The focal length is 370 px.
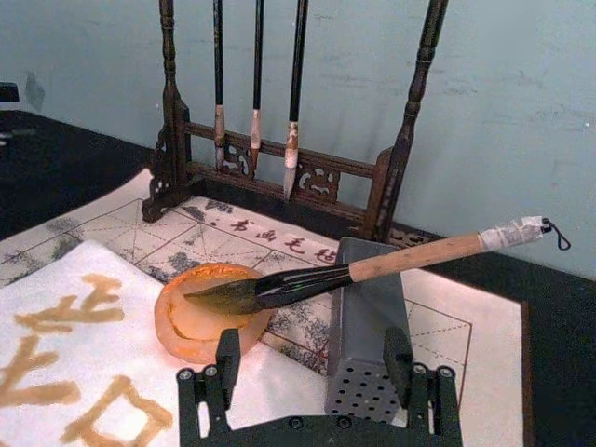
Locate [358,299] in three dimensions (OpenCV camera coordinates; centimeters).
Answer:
(4.1, 5.0, 24.4)

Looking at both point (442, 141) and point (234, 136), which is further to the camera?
point (442, 141)

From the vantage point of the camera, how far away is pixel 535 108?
354 mm

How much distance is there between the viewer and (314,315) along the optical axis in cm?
31.4

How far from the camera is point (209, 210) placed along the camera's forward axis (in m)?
0.456

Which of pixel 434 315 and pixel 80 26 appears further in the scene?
pixel 80 26

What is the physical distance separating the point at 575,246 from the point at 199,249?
401mm

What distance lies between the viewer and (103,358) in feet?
0.863

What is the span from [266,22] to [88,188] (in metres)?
0.316

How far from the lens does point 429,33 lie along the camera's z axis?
26.8 centimetres

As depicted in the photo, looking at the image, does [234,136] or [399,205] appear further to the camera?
[399,205]

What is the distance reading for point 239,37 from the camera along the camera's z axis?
0.470 m

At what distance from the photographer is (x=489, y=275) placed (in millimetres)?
386

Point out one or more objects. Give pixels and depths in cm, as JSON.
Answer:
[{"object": "brush", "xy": [372, 265], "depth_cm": 23.8}, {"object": "inkstone", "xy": [182, 328], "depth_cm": 27.4}]

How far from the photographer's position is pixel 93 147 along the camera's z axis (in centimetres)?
61.7

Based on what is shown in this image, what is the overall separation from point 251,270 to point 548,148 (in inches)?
12.52

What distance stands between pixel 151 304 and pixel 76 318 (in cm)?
5.7

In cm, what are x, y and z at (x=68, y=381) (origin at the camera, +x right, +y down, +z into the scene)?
(-15.5, 10.7, 24.7)
